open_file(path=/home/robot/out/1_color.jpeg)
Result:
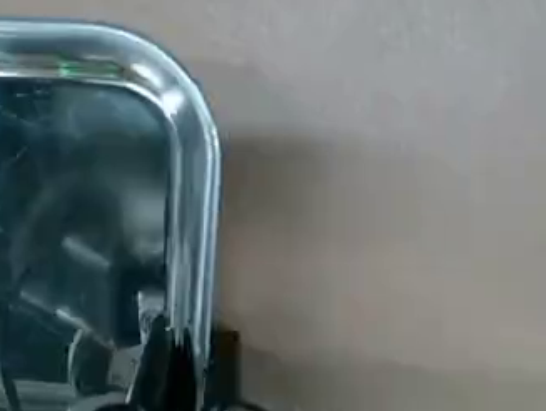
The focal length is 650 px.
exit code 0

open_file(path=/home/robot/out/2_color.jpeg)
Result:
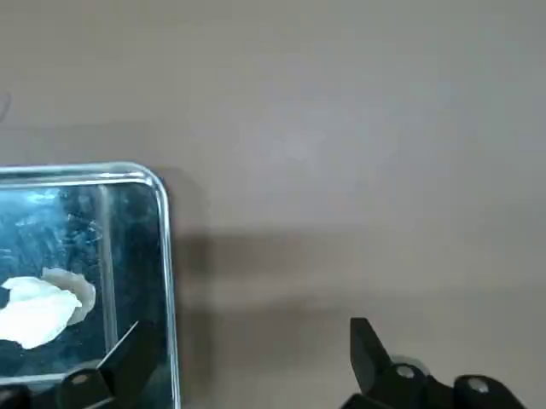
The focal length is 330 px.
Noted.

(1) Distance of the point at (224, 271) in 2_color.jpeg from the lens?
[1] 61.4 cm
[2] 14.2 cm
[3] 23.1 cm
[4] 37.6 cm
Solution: 3
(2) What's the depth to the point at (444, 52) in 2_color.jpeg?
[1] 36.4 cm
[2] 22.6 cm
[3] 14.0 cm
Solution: 2
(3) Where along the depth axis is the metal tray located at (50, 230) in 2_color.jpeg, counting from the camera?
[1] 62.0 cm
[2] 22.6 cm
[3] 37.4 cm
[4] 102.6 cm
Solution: 2
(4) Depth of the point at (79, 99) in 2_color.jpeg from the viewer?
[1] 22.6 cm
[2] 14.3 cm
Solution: 1
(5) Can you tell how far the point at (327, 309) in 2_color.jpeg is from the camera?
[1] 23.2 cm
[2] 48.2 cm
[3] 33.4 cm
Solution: 1
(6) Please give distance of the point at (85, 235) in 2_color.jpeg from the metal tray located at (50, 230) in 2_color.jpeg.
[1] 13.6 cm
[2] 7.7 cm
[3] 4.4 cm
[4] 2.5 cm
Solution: 4
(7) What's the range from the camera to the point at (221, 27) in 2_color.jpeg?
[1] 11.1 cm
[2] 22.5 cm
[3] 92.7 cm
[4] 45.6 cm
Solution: 2
